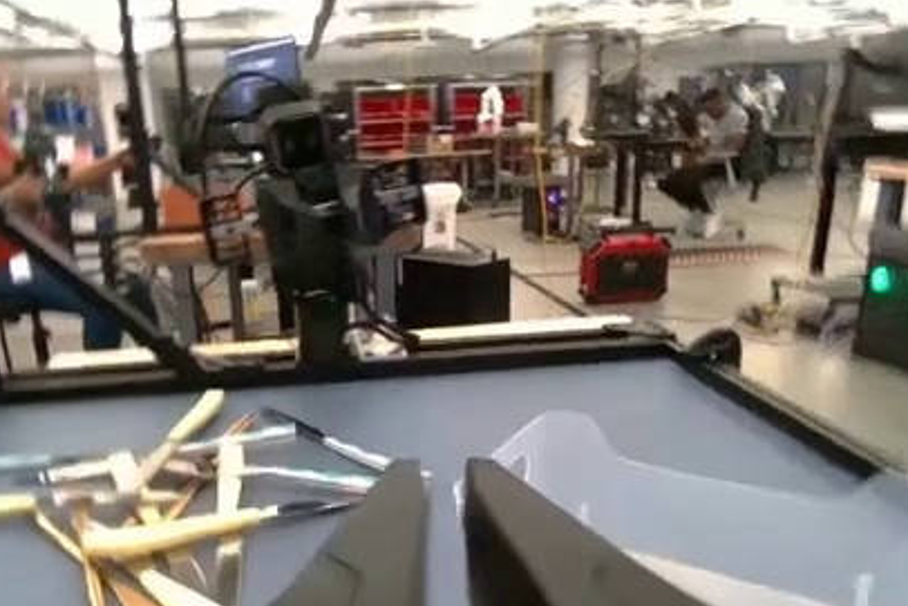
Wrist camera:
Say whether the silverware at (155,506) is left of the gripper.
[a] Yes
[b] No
a
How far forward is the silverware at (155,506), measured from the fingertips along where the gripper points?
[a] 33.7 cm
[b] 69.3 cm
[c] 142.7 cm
a
